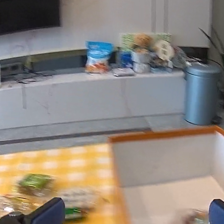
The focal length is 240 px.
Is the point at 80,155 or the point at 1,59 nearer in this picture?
the point at 80,155

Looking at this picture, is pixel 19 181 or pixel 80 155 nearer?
pixel 19 181

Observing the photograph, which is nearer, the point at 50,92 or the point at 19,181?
the point at 19,181

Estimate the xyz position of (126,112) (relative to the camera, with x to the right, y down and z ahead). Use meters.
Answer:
(0.101, 0.001, 1.763)

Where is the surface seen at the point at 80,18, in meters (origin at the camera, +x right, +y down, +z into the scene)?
(-0.242, -0.696, 1.745)

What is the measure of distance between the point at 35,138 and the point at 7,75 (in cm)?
61.0

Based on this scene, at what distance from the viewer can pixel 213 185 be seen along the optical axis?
1.434ft

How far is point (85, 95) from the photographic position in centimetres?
169.4

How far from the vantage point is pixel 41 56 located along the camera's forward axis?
1826 millimetres

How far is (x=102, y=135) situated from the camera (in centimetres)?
153.6

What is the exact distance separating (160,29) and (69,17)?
0.685 metres

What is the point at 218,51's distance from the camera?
1.894 metres

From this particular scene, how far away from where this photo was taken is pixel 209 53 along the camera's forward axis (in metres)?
1.918

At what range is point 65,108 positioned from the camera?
1.709 m

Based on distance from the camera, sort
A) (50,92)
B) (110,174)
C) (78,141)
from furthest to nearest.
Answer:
(50,92), (78,141), (110,174)

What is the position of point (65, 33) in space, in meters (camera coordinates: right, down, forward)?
(-0.349, -0.592, 1.776)

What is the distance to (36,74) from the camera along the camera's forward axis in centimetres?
185.6

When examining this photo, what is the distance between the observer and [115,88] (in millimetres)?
1695

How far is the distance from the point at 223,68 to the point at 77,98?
1.233 metres

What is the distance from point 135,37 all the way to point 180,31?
14.49 inches

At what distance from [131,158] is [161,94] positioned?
1371 mm

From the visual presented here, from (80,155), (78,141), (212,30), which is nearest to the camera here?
(80,155)

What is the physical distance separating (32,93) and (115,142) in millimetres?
1369
